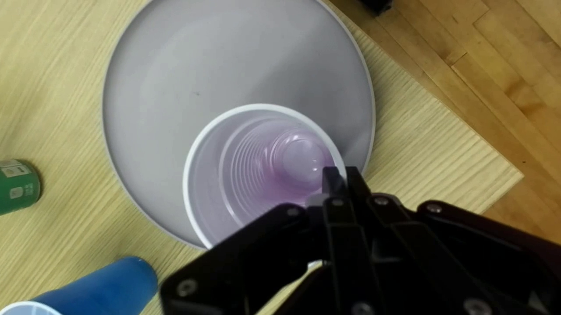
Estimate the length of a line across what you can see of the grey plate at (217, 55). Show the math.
True size ≈ 26.4 cm
Edge pixels: (110, 156), (351, 39)
Apparent size = √((351 − 110)² + (156 − 39)²) = 268 px
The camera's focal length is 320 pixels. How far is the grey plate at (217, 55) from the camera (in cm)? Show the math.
Distance = focal length × true size ÷ apparent size = 320 × 26.4 ÷ 268 = 31.5 cm
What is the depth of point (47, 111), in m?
0.35
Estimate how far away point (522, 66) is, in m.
0.90
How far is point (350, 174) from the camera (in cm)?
15.5
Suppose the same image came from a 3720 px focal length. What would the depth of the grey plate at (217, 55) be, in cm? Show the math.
Distance = focal length × true size ÷ apparent size = 3720 × 26.4 ÷ 268 = 366.4 cm
